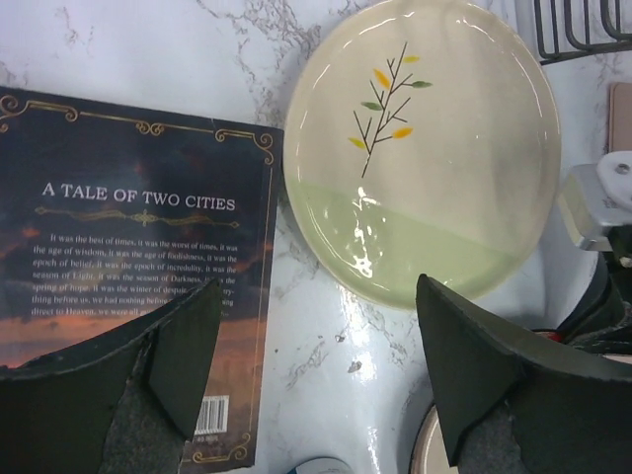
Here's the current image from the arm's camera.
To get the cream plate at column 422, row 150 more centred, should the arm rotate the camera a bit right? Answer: yes
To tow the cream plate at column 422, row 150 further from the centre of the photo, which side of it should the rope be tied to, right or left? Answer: right
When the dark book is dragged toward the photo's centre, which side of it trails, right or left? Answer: left
